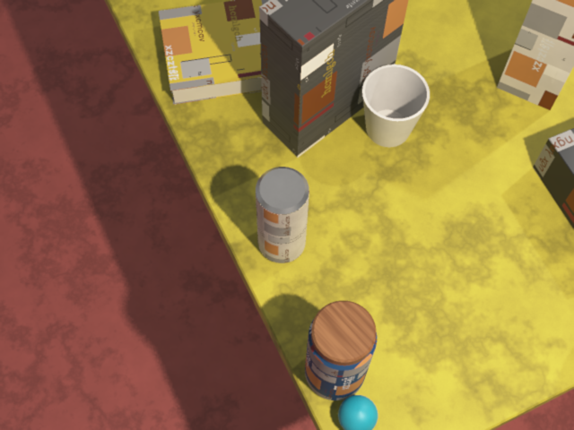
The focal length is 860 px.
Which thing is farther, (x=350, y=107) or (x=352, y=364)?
(x=350, y=107)

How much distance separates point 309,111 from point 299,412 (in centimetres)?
83.2

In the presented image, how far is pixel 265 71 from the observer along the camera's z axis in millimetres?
929

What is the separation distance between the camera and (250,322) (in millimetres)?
1694

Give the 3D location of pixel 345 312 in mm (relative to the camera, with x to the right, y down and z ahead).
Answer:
(53, 89, 785)

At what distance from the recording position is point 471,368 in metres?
0.908

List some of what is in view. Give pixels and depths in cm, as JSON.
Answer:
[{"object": "cup", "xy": [393, 101], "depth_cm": 102.8}, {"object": "ball", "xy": [358, 413], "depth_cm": 84.7}]

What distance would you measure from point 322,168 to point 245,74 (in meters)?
0.147

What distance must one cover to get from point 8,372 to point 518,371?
1080 mm

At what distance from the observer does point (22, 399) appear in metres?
1.625

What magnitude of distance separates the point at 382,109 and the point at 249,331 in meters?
0.762

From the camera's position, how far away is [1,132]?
73.81 inches

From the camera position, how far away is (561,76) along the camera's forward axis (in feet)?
3.237

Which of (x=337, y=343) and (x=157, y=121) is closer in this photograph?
(x=337, y=343)

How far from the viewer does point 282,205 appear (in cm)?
83.9

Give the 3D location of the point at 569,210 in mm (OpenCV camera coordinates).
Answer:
(318, -6, 971)

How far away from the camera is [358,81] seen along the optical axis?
3.198 feet

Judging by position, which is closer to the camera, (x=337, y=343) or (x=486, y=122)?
(x=337, y=343)
